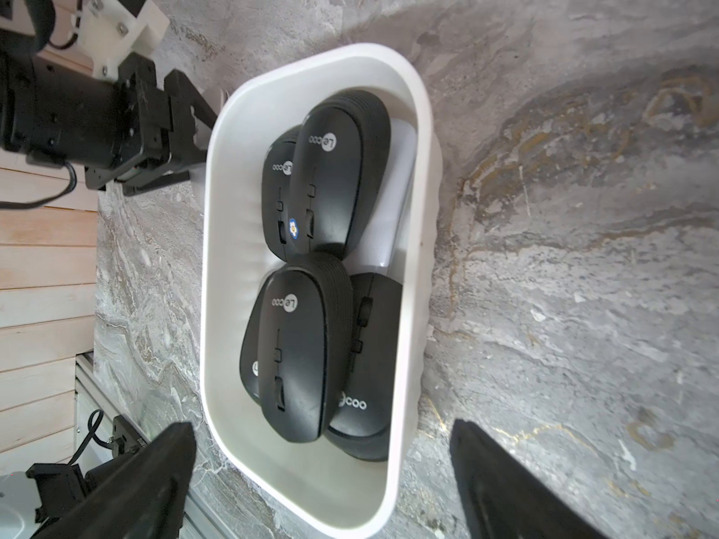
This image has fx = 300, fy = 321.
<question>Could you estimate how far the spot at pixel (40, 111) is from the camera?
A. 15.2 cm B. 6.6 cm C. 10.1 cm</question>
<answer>A.</answer>
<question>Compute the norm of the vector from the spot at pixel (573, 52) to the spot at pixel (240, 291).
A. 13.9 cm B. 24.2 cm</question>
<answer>B.</answer>
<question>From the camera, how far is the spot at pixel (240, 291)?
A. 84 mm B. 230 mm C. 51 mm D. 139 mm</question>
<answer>B.</answer>
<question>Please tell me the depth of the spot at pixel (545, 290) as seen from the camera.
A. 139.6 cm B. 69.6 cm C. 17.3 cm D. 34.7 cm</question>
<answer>C.</answer>
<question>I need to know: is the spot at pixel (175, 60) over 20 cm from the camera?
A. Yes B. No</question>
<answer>A.</answer>
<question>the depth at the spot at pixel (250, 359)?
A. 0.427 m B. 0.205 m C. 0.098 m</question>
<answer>B.</answer>
